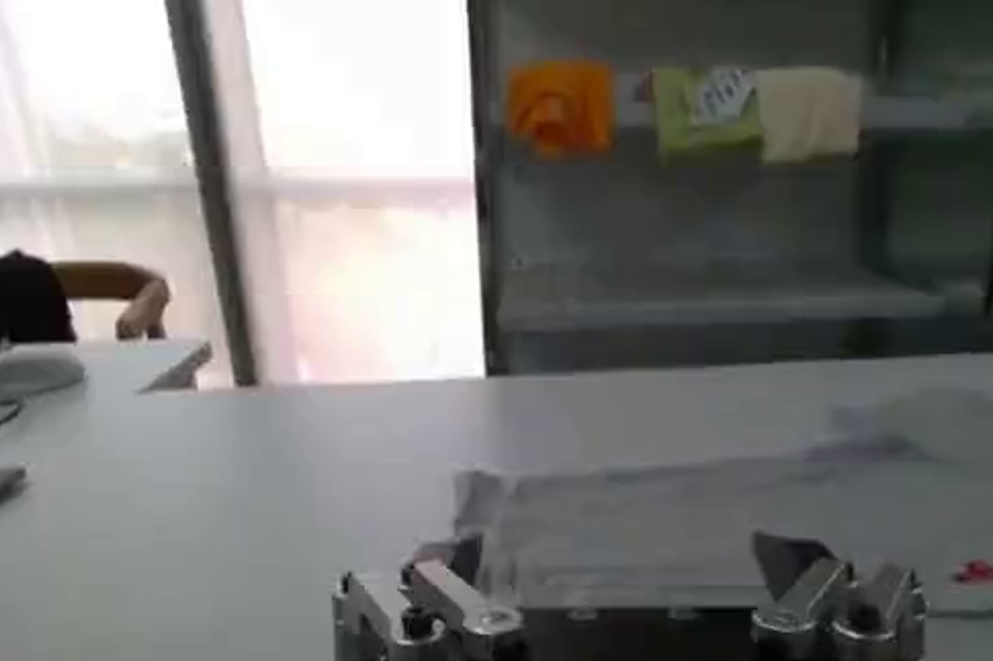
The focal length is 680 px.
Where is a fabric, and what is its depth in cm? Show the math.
Pixel: (811, 97)
Edge pixels: (809, 68), (809, 158)
Size in the image = 158 - 68 = 90 px
Actual size ≈ 15.7 cm
Depth = focal length · actual size / size in the image = 680 · 15.7 / 90 = 118.6 cm
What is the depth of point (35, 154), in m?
1.689
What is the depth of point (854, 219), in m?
1.671
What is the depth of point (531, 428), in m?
0.614
